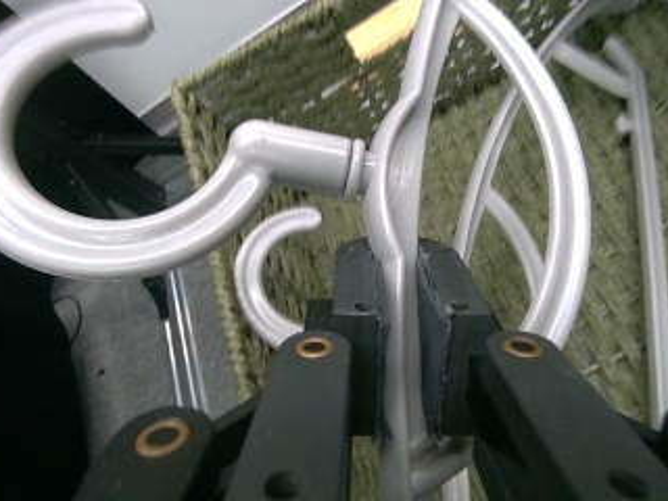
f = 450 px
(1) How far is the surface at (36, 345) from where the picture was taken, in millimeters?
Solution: Its depth is about 992 mm.
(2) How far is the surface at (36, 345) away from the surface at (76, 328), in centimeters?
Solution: roughly 27.3 cm
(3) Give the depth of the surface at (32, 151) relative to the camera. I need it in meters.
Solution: It's 1.029 m away.
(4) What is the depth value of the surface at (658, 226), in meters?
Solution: Somewhere near 0.215 m.
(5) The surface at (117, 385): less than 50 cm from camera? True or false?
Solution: false
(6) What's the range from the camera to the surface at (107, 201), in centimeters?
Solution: The depth is 117.2 cm.
